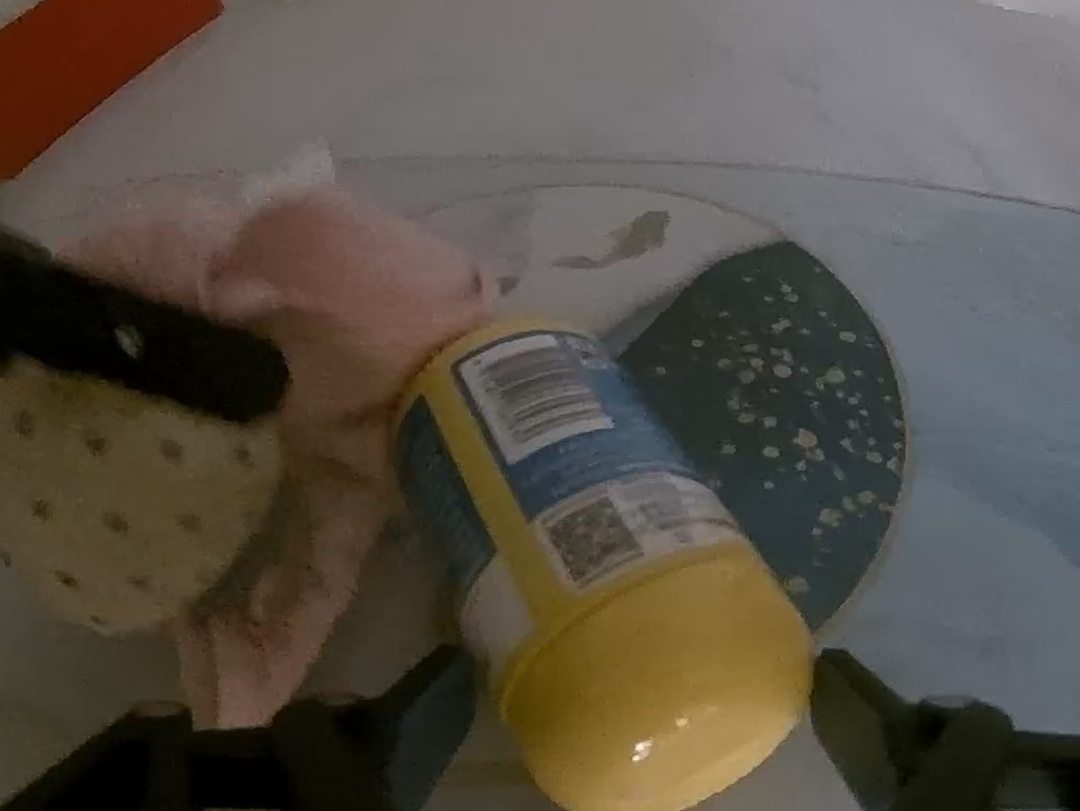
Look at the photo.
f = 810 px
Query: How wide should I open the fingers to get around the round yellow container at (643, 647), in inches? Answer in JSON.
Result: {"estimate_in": 1.9}
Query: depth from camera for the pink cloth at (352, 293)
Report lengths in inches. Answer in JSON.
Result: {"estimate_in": 6.3}
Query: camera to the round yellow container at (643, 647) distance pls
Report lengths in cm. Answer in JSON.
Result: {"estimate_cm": 12.1}
